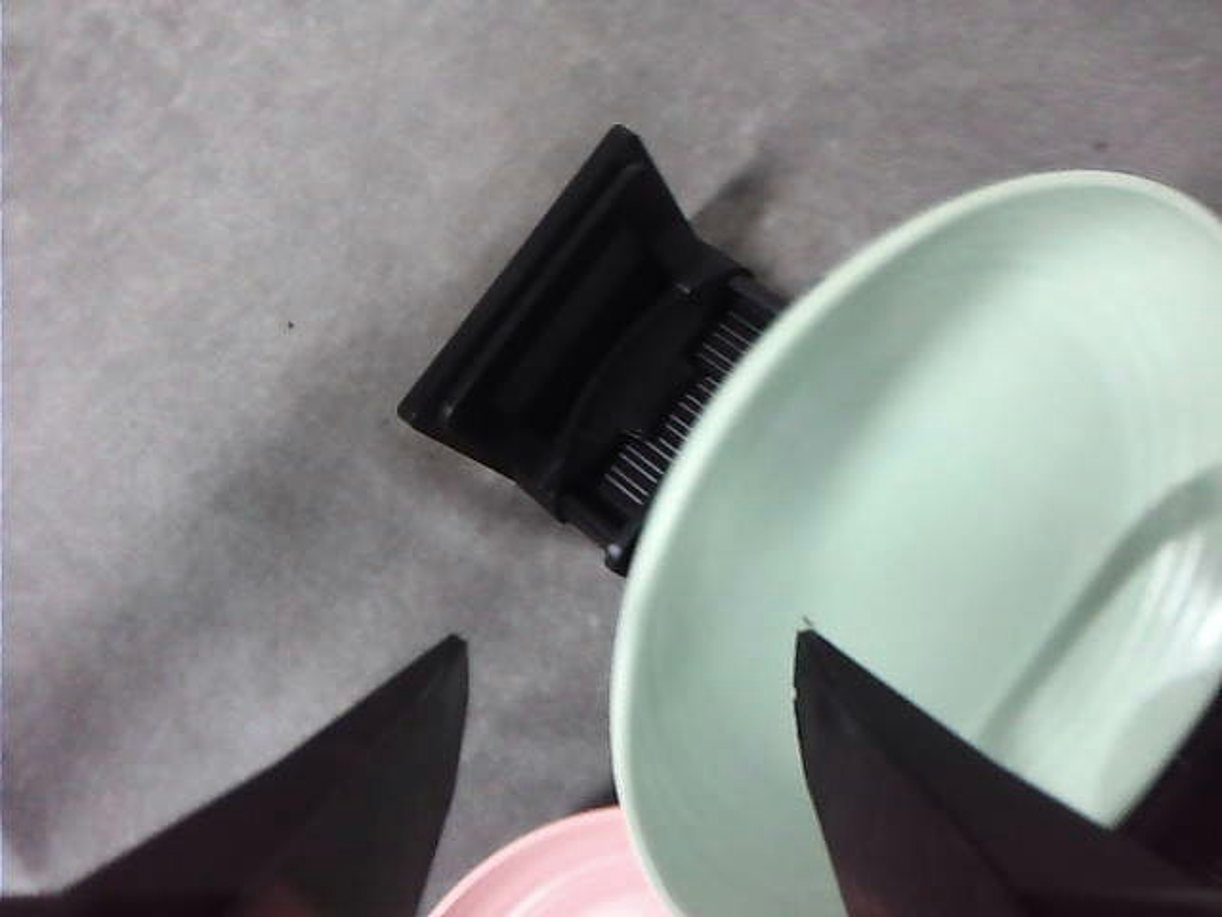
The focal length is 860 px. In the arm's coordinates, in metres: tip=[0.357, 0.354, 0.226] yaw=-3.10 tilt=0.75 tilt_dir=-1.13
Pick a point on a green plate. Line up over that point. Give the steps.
Green plate: pixel (917, 478)
Where the gripper would land: (754, 688)
Offset right in the picture ~ 0.040 m
Offset up in the picture ~ 0.048 m
Picture right, in the arm's axes = (cos(yaw), sin(yaw)) = (cos(-3.10), sin(-3.10)) = (-0.999, -0.042)
Picture up, in the arm's axes = (-sin(yaw), cos(yaw)) = (0.042, -0.999)
Move = offset right * picture right + offset up * picture up = 0.040 * (-0.999, -0.042) + 0.048 * (0.042, -0.999) = (-0.038, -0.050) m
Target = tip + move = (0.357, 0.354) + (-0.038, -0.050) = (0.319, 0.304) m
Distance to move = sqrt((-0.038)**2 + (-0.050)**2) = 0.063 m
Lined up to begin with (within 0.02 m)? 0.063 >= 0.02, so no
